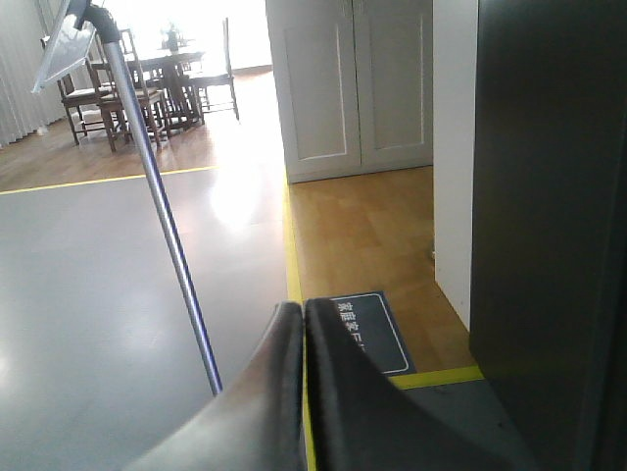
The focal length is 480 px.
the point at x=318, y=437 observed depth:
8.6 cm
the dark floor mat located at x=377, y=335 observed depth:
159.1 cm
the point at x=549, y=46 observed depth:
81.4 cm
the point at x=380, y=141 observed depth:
296.6 cm
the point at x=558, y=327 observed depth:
90.2 cm
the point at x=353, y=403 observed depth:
7.4 cm
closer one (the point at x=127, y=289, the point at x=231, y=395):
the point at x=231, y=395
